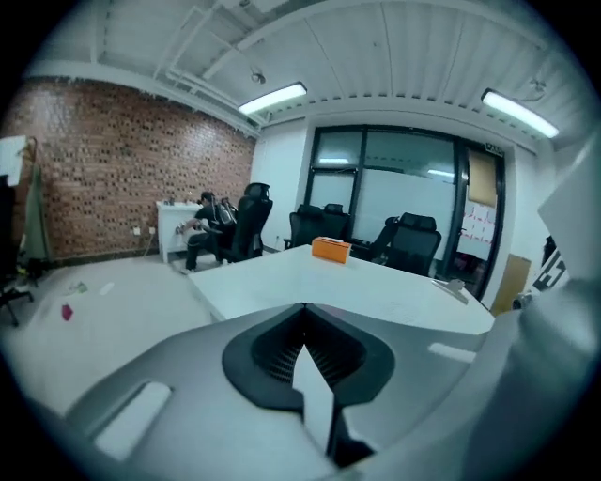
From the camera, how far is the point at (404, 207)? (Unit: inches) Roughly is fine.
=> Approx. 74 in.
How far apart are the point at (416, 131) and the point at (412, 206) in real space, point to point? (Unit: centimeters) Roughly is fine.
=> Approx. 126 cm.
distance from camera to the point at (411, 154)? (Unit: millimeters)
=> Approx. 1710 mm.
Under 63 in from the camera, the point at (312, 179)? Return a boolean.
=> False
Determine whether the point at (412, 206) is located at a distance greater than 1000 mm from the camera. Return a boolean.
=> True
